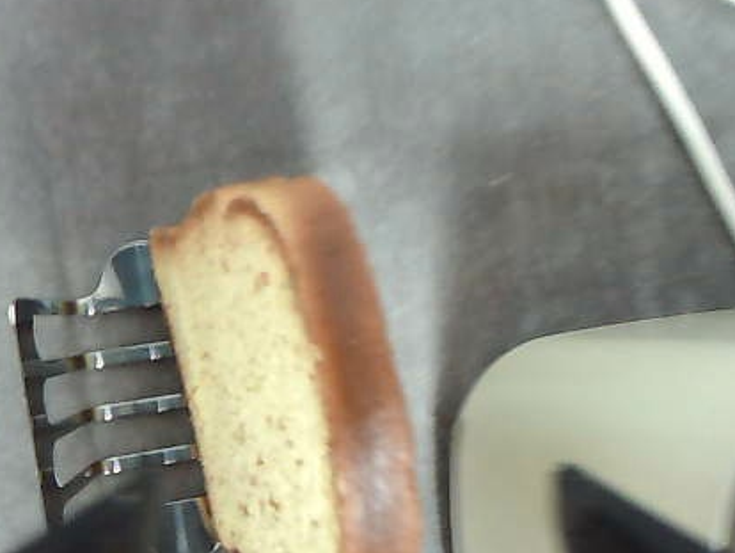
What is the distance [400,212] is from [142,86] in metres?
0.11

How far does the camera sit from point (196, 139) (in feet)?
1.00

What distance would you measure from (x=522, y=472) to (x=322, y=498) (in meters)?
0.08

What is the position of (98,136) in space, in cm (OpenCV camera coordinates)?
(-9.8, -5.1, 29.8)

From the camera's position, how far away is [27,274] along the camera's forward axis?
0.29 m

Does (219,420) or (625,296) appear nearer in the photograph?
(219,420)

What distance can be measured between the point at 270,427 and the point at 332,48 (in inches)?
6.90

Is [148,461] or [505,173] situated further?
[505,173]

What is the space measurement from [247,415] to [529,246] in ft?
0.52

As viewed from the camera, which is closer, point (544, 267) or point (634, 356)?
point (634, 356)

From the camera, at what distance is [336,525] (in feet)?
0.54

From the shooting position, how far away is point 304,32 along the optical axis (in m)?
0.32

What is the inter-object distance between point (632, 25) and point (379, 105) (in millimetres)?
114

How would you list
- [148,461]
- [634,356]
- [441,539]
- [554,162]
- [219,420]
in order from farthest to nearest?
1. [554,162]
2. [441,539]
3. [148,461]
4. [219,420]
5. [634,356]

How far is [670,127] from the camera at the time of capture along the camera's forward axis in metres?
0.35

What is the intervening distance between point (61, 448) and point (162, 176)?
0.10 metres

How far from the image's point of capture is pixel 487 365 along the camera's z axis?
321 millimetres

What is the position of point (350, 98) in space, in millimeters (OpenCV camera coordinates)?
(-7, -69, 319)

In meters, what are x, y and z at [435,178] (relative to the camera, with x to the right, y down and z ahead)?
(0.027, -0.039, 0.323)

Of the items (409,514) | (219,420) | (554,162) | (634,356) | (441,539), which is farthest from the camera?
(554,162)

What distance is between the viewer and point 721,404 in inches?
6.33

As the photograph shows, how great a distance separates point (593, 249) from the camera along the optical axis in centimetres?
33.5

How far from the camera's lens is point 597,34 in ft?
1.13
